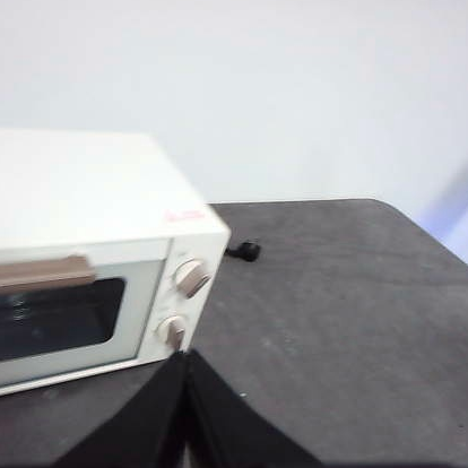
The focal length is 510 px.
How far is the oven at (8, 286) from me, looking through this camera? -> About 15.1 inches from the camera.
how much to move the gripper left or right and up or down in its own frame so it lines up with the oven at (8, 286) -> It's 5.2 inches left and 3.1 inches down.
